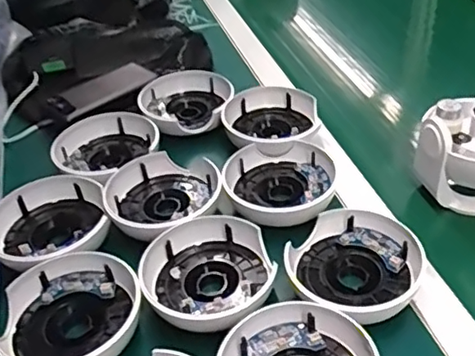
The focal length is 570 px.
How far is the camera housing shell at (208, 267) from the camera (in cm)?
51.2
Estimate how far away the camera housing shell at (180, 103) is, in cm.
74.8
